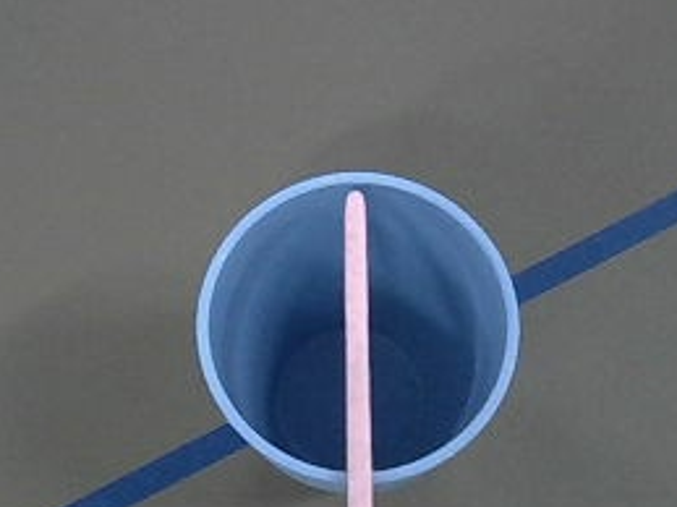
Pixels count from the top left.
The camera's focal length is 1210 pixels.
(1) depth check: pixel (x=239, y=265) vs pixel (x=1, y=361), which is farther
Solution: pixel (x=1, y=361)
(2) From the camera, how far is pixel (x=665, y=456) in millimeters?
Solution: 390
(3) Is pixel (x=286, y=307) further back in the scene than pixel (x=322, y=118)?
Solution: No.
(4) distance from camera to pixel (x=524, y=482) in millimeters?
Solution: 387
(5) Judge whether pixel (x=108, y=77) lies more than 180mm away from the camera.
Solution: Yes.
